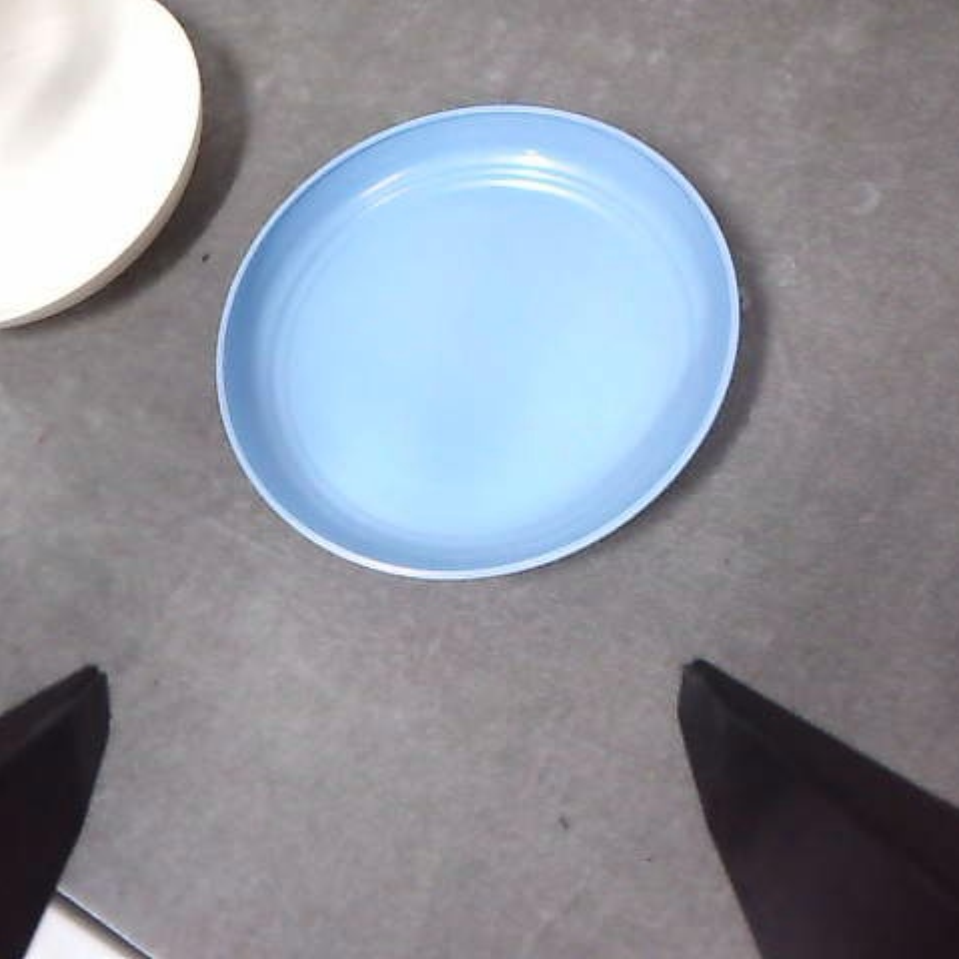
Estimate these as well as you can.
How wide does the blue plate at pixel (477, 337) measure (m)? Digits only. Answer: 0.198
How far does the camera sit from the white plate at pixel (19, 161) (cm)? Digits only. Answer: 45.3
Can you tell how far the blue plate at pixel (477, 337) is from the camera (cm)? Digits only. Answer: 36.2
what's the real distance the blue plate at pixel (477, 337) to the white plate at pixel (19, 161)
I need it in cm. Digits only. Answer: 25.9
